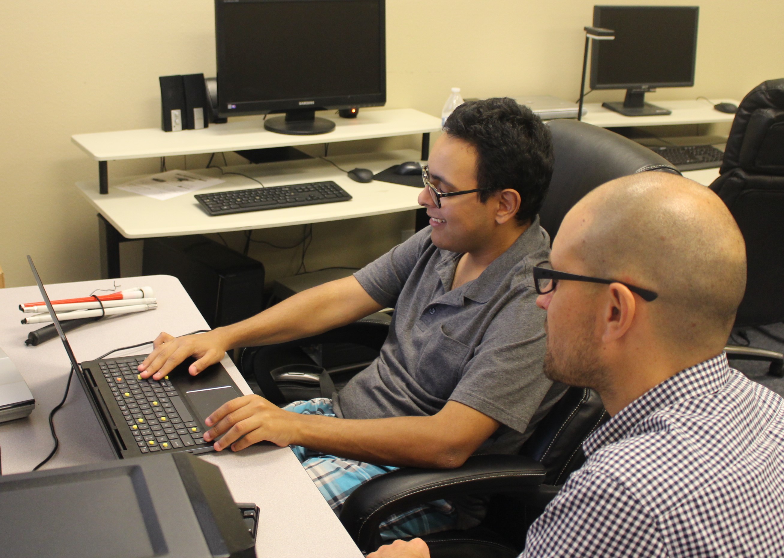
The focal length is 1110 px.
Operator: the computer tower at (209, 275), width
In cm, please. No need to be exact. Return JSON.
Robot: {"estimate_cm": 16}
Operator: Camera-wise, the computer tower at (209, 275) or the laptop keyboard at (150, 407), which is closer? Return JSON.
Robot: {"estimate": "laptop keyboard"}
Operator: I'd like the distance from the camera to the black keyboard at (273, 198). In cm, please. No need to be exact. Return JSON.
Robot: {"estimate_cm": 279}
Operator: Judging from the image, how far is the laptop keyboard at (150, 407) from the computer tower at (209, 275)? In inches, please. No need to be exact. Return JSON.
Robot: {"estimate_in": 45}
